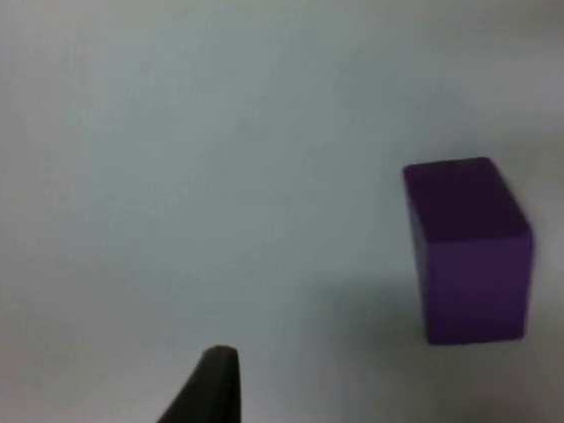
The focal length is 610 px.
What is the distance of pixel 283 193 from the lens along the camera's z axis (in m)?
0.219

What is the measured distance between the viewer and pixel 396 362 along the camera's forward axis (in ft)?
0.670

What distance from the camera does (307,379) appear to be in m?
0.204

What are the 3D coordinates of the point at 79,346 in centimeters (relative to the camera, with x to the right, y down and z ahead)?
(-7.0, 4.7, 21.2)

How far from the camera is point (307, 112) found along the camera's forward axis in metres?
0.225

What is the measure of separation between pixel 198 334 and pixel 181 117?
8.0 cm

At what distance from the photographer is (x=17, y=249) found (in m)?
0.221

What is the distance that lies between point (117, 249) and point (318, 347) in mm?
79

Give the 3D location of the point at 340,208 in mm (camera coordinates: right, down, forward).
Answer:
(21, -1, 217)

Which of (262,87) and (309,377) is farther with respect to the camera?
(262,87)

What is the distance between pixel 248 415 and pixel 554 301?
108mm

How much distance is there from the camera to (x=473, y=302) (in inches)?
7.48

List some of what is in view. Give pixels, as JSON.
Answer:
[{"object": "block", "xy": [470, 250]}]

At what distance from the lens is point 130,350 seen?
21.1 centimetres

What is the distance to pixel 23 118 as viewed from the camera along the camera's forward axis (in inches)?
9.09

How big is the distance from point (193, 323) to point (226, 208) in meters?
0.042

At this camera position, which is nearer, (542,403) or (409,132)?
(542,403)
